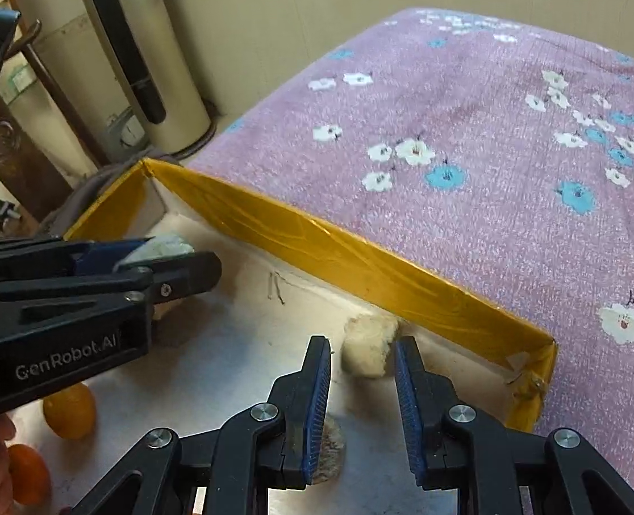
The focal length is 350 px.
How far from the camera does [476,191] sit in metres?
0.185

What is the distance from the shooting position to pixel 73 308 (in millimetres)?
81

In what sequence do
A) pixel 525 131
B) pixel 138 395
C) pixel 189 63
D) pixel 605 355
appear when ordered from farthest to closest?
pixel 189 63 → pixel 525 131 → pixel 138 395 → pixel 605 355

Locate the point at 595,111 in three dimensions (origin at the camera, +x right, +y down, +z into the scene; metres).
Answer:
(0.237, -0.130, 0.211)

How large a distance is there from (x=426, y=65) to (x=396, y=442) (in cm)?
31.0

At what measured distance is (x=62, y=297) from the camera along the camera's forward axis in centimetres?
8.7

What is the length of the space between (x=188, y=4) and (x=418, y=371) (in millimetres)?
1889

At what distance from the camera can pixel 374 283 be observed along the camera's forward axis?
13.5 centimetres

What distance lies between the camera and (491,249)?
161mm

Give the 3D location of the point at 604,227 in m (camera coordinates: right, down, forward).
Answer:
(0.163, -0.017, 0.149)

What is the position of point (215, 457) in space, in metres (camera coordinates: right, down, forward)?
(-0.022, 0.040, 0.061)

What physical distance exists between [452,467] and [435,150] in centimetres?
19.6

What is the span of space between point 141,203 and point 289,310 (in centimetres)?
11.9

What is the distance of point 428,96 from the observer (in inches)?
9.76

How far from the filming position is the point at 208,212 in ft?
0.597

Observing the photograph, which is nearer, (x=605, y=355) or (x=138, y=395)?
(x=605, y=355)

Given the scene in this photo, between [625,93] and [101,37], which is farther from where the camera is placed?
[101,37]

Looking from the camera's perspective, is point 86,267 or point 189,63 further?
point 189,63

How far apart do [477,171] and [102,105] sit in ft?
6.274

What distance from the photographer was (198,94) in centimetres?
167.0

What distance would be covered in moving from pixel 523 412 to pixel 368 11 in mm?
1288

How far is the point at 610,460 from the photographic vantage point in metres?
0.086

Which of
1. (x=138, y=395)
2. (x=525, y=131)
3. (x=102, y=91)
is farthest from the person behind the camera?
(x=102, y=91)
